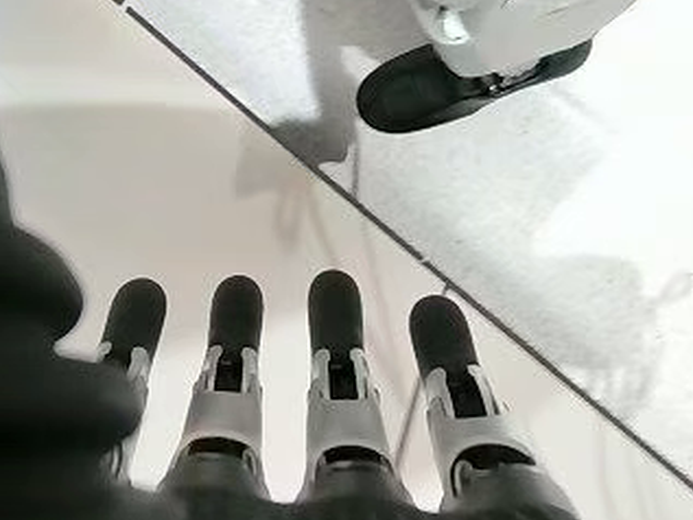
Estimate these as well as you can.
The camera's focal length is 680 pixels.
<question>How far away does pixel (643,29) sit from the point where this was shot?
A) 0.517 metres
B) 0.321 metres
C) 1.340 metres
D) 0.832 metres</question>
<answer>A) 0.517 metres</answer>
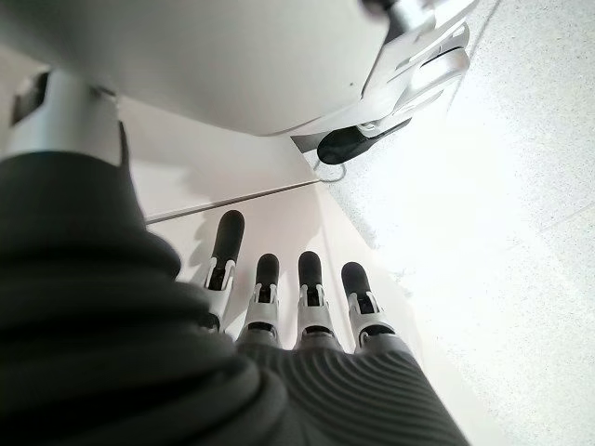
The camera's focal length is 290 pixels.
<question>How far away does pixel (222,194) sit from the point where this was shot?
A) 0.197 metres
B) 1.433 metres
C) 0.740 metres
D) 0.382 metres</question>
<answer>A) 0.197 metres</answer>
